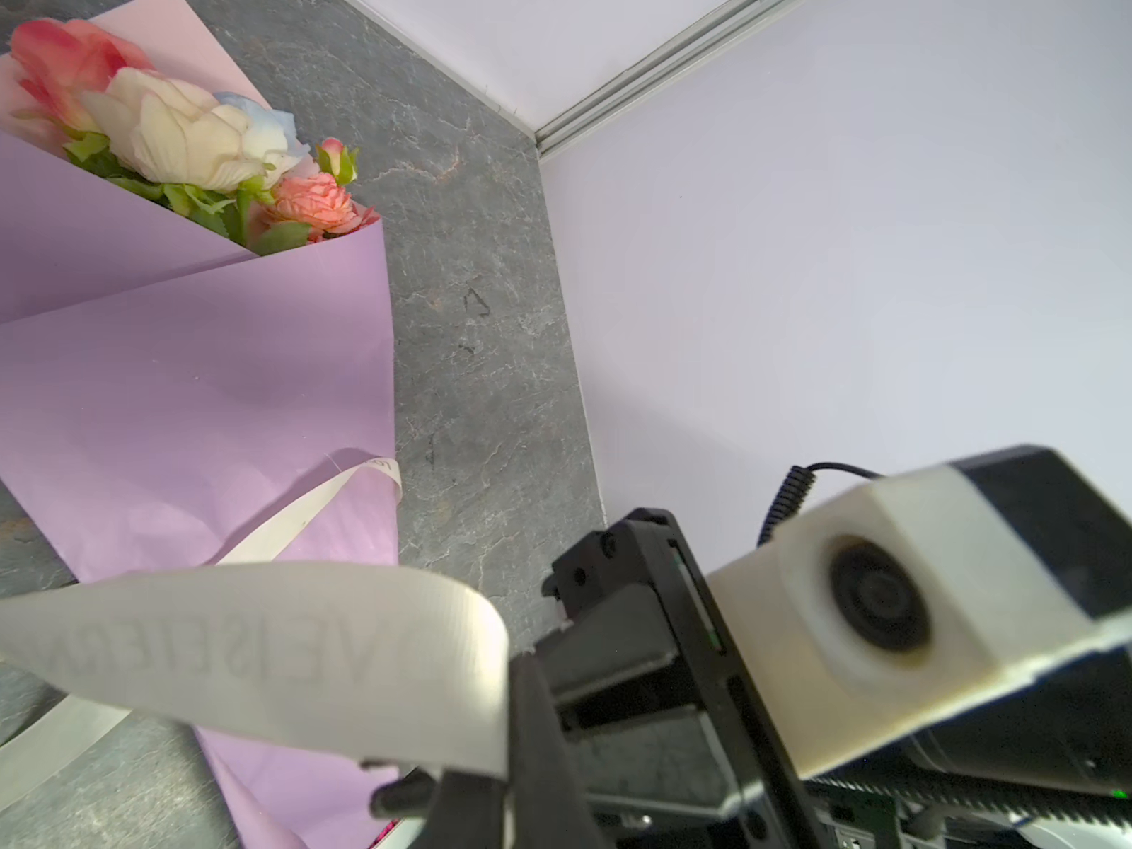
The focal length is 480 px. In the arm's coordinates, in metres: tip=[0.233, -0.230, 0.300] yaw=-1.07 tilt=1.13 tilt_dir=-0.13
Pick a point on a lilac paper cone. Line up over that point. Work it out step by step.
Lilac paper cone: pixel (162, 397)
Where the gripper would land: (84, 639)
Gap right in the picture ≈ -0.001 m
Gap up in the picture ≈ 0.123 m
Picture right, in the arm's axes = (cos(yaw), sin(yaw)) = (cos(-1.07), sin(-1.07)) = (0.480, -0.877)
Picture up, in the arm's axes = (-sin(yaw), cos(yaw)) = (0.877, 0.480)
Move = gap right × picture right + gap up × picture up = -0.001 × (0.480, -0.877) + 0.123 × (0.877, 0.480) = (0.107, 0.060) m
Target = tip + move = (0.233, -0.230) + (0.107, 0.060) = (0.340, -0.170) m
Distance to move = √(0.107² + 0.060²) = 0.123 m
Lined up before moving (within 0.02 m)? 0.123 ≥ 0.02, so no
